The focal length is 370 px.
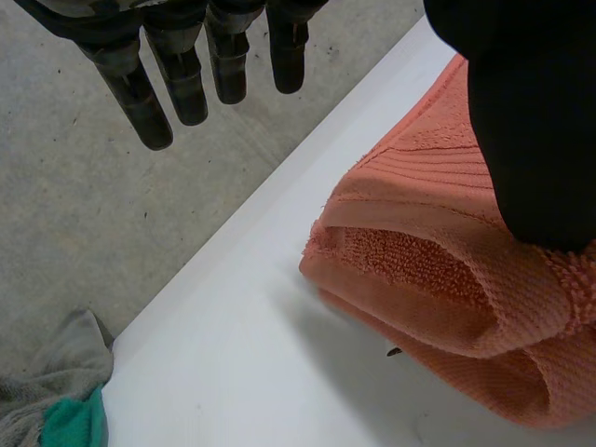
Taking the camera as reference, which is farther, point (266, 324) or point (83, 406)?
point (83, 406)

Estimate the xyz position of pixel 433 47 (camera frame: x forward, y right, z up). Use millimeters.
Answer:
(458, 170, 227)

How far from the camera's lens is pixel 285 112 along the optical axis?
2.051 ft

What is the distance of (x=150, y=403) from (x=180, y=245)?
0.327 metres

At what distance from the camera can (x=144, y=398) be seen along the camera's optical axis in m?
0.314

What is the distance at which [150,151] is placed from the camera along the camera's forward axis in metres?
0.561

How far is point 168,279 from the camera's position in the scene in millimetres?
595

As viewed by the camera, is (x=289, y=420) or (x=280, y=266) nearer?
(x=289, y=420)

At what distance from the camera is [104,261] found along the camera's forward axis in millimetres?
559

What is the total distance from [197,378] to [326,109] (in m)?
0.511

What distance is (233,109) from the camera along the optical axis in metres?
0.594

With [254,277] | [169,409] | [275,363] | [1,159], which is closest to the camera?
[275,363]

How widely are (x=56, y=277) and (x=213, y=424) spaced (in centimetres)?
45.1

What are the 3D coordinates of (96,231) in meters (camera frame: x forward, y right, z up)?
(0.550, -0.306, -0.007)

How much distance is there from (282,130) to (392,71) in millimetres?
201

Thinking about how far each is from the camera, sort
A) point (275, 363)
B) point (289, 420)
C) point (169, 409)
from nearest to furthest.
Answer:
point (289, 420)
point (275, 363)
point (169, 409)

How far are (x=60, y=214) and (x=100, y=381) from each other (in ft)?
0.831

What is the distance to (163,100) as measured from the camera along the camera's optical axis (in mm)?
554

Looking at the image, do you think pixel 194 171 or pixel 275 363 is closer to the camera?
pixel 275 363

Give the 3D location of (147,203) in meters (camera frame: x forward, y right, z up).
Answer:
(0.570, -0.236, 0.036)

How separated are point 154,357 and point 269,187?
291mm

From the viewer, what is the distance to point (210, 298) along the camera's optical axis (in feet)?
1.248

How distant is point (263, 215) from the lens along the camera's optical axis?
47.0 centimetres
